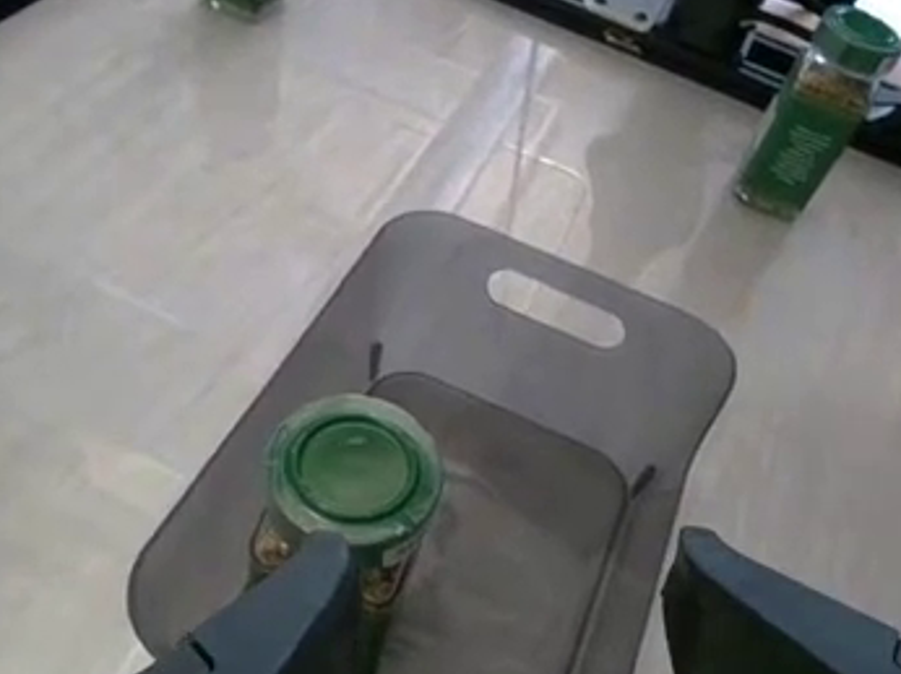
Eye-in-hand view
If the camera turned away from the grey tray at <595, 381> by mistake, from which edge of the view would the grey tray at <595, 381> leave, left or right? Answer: right
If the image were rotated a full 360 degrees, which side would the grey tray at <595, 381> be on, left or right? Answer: right
